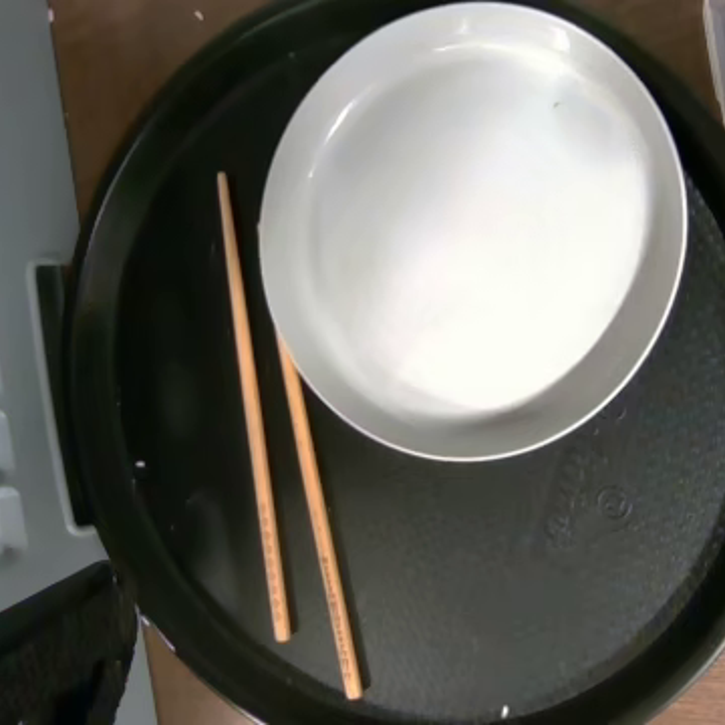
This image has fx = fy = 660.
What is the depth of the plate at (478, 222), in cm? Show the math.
Real size ≈ 18.7 cm
Edges: (258, 231), (685, 231)
Size in pixels = 685 - 258 = 427 px
Depth = focal length × real size / size in pixels = 660 × 18.7 / 427 = 28.9 cm
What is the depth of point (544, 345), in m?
0.284
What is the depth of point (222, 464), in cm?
34.9
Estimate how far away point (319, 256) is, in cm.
31.2
